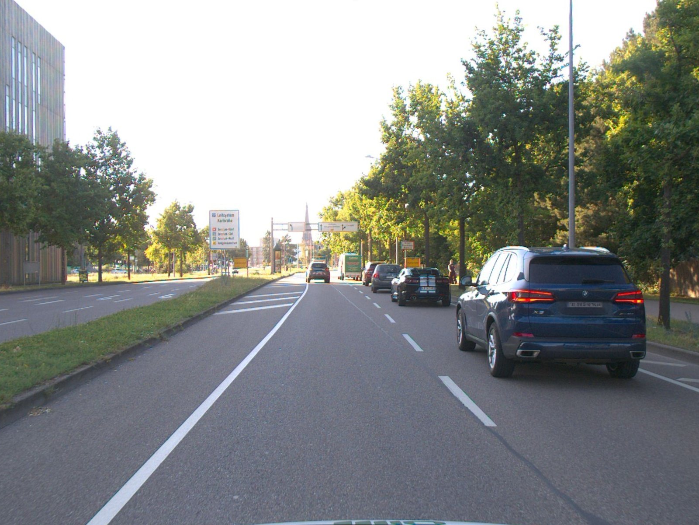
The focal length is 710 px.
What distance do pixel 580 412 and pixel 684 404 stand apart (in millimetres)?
1399

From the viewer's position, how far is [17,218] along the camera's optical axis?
1711 inches

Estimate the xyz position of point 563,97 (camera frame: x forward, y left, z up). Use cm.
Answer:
(2342, -713, 522)

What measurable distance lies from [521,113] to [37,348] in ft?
56.1

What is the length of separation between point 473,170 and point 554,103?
4761mm

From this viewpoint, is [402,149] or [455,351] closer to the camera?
[455,351]

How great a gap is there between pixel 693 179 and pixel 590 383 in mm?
17069

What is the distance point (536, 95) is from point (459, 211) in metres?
11.7

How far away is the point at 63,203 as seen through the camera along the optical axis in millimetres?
52846

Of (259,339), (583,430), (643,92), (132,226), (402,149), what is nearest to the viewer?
(583,430)

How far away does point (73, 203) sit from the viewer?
52710 mm

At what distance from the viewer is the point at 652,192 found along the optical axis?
84.7 ft

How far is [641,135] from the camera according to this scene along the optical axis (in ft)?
50.9

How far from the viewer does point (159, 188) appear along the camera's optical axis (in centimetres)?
6582

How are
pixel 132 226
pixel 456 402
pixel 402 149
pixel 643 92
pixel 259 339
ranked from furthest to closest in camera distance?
pixel 132 226 → pixel 402 149 → pixel 643 92 → pixel 259 339 → pixel 456 402

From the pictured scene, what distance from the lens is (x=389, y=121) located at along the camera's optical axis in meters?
45.4

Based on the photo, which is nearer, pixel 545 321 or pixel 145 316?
pixel 545 321

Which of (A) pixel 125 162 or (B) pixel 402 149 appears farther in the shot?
(A) pixel 125 162

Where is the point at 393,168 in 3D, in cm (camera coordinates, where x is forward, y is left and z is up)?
(4426, -276, 564)

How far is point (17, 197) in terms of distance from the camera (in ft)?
141

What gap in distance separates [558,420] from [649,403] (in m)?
1.46

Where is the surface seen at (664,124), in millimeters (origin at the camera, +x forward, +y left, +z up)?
(14021, -6274, 2614)

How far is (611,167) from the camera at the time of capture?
1045 inches
